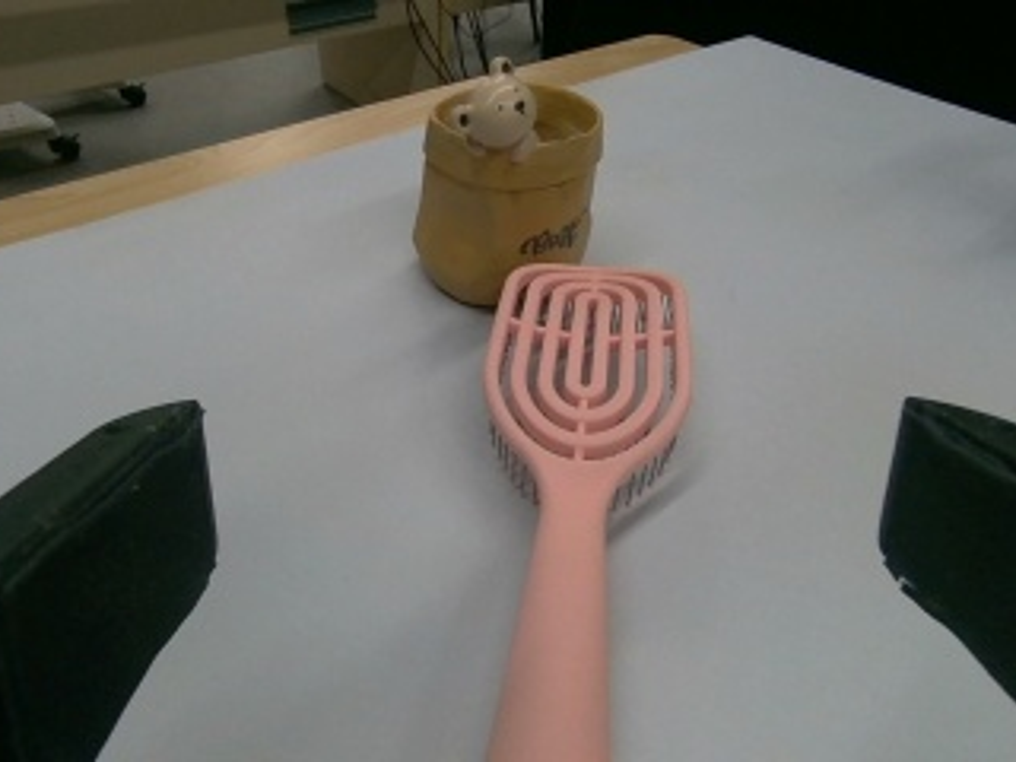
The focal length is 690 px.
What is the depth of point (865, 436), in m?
0.271
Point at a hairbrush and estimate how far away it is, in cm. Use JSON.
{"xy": [588, 373], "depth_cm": 25.0}
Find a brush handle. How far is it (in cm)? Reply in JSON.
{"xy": [550, 728], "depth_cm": 15.6}
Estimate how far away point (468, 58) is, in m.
1.722
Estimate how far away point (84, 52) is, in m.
1.247
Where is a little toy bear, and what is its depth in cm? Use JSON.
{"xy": [500, 112], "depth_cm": 25.7}
